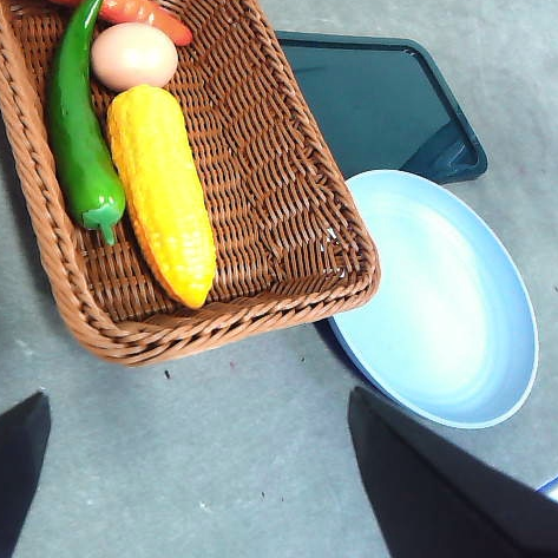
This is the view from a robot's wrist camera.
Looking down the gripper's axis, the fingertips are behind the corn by 0.191 m.
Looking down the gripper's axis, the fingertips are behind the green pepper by 0.213 m.
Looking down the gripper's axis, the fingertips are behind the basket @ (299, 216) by 0.243 m.
